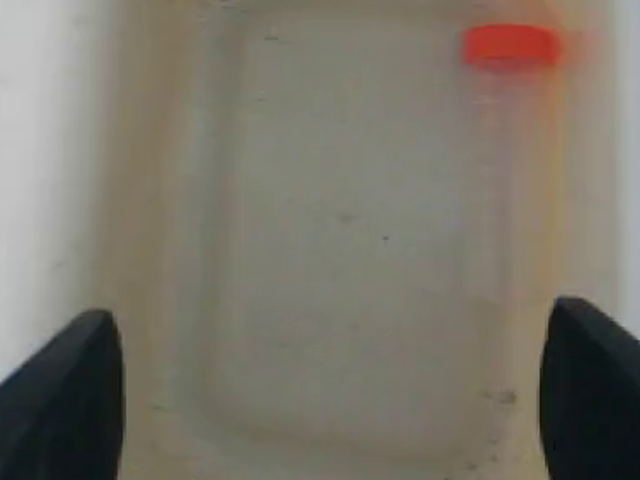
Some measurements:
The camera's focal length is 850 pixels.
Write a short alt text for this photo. Blurry overhead view of a capped clear tube in a pale container, with two dark gripper fingers at the lower edges.
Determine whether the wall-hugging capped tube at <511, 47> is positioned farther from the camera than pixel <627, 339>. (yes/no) yes
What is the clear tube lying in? The tube is lying inside a pale, shallow tray or bin, along its right side.
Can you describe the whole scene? The camera looks down into a pale, rounded-corner container that is mostly empty. A clear tube with a bright red-orange cap lies along its right side, and a few small dark specks are scattered on the bottom. Two dark gripper fingers reach in from the lower left and lower right, and the image is quite blurry.
